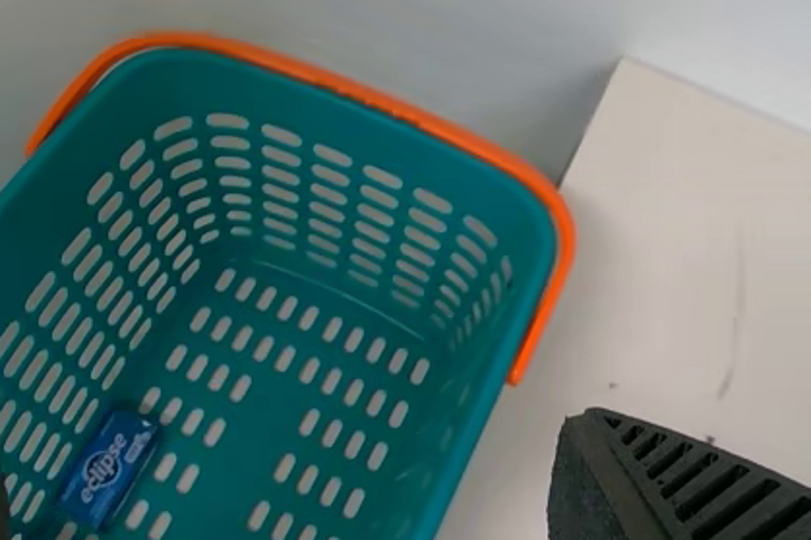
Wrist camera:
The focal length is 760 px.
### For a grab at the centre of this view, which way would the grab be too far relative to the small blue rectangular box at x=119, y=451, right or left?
right

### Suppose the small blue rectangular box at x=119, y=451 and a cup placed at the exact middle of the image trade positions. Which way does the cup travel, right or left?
left

